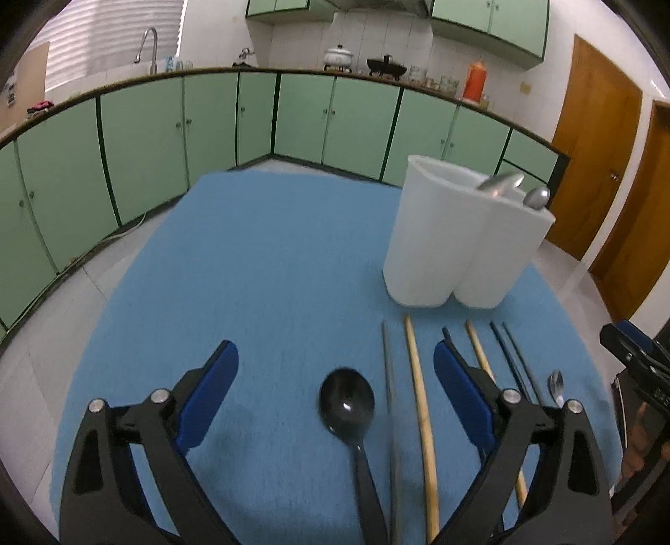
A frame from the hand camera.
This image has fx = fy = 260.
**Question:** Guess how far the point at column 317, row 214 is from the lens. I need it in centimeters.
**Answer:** 34.2

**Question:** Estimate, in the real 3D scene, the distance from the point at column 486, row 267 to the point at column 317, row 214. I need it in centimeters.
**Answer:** 22.4

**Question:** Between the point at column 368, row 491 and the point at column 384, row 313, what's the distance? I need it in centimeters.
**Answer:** 15.3

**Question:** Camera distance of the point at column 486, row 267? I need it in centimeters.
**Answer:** 21.8

